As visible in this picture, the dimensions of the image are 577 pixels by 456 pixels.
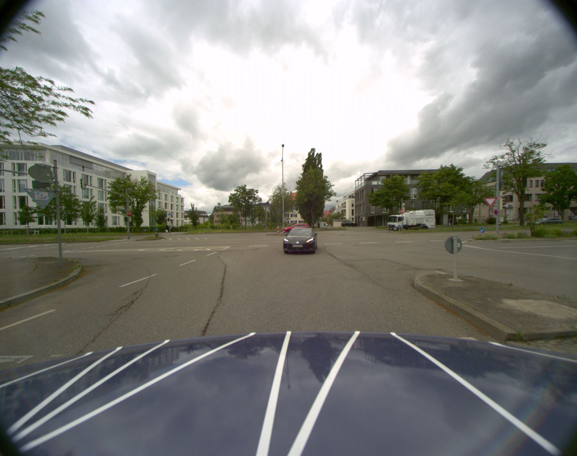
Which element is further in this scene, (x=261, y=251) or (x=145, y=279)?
(x=261, y=251)

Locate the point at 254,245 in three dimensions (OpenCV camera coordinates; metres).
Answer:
(-2.97, 1.32, 17.04)

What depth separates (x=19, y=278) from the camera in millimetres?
6740

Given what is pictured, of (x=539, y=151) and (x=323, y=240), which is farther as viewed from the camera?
(x=539, y=151)

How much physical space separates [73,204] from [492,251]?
40418 mm

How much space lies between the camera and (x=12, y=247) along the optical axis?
20212 millimetres

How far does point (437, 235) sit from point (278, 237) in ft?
54.2

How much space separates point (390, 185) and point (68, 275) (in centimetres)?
4184

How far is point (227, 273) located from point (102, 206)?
6329cm

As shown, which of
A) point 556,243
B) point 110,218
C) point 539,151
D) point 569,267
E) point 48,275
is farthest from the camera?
point 110,218

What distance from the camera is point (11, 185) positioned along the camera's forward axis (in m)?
43.3

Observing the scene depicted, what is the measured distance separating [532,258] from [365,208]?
44.9 m

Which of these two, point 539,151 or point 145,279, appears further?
point 539,151

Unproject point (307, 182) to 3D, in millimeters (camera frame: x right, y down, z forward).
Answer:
(3252, -8947, 37666)

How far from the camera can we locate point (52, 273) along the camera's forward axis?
7.44 meters

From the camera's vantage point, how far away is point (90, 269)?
29.6ft

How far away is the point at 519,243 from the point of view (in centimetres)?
1205

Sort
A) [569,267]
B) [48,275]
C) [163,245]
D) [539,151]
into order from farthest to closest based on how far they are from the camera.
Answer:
[539,151], [163,245], [48,275], [569,267]

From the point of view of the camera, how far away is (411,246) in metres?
12.5

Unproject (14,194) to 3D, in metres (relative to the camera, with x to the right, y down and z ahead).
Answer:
(-58.97, -7.56, 43.42)

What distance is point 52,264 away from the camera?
9840 millimetres

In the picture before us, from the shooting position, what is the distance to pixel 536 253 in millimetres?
8533

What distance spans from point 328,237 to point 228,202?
2548cm
